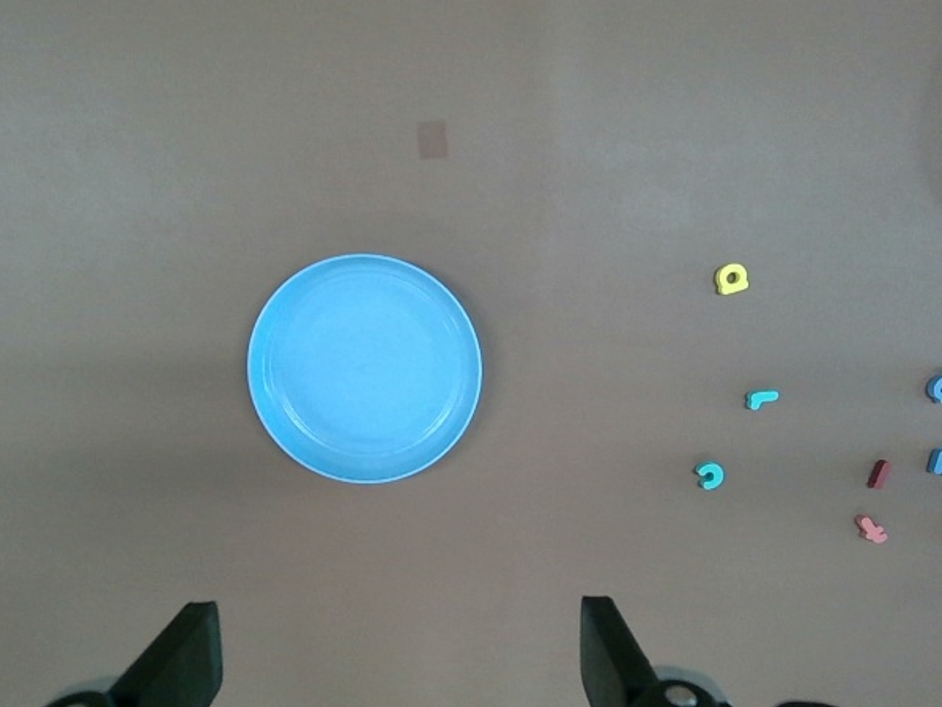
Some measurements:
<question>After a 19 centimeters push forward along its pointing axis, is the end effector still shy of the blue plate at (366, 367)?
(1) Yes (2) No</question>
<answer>(1)</answer>
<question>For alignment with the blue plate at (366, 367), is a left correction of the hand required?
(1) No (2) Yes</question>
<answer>(2)</answer>
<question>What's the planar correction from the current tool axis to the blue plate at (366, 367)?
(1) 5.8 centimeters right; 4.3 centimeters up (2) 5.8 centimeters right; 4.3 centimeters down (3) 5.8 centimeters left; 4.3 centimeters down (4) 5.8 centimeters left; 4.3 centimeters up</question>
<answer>(4)</answer>
